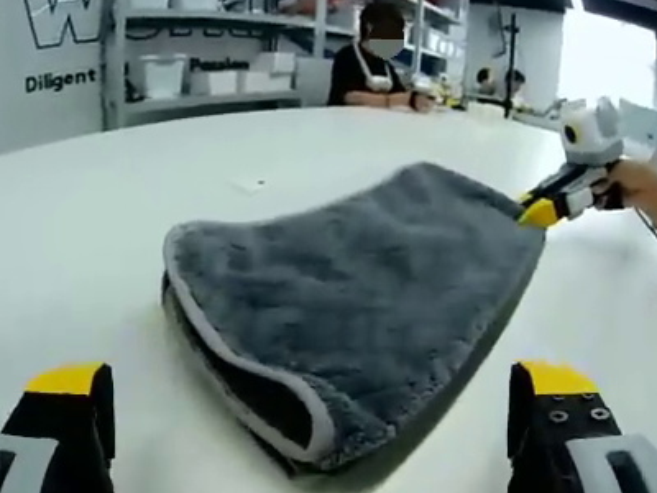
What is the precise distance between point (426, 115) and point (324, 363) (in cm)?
135.9

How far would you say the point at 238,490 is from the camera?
0.116m

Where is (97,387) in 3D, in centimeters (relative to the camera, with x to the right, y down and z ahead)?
(-7.0, 4.5, 8.4)

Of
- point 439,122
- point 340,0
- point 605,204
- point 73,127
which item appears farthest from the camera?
point 340,0

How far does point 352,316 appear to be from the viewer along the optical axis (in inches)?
7.30

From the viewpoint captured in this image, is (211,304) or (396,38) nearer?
(211,304)

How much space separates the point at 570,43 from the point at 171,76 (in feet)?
18.291

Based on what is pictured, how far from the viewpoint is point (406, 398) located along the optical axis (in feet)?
0.457

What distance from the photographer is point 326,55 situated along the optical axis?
117.20 inches

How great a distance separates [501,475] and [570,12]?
624.3 centimetres

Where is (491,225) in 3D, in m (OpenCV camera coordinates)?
(0.152, -0.017, 0.298)

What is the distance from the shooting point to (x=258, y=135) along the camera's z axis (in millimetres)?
702

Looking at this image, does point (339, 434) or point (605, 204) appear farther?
point (605, 204)

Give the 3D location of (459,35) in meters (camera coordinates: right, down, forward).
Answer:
(1.948, -2.994, 4.123)

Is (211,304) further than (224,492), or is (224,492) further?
(211,304)

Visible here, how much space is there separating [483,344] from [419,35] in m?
3.753

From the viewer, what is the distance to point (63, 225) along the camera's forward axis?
29.0 centimetres

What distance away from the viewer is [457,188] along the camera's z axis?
1.163 ft

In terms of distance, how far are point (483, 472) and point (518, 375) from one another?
0.065m

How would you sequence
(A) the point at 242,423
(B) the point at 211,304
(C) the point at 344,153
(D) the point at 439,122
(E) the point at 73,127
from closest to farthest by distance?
(A) the point at 242,423 → (B) the point at 211,304 → (C) the point at 344,153 → (D) the point at 439,122 → (E) the point at 73,127

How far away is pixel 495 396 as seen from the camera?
0.547ft

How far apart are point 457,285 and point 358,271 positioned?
65 millimetres

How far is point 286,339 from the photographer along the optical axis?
0.165 meters
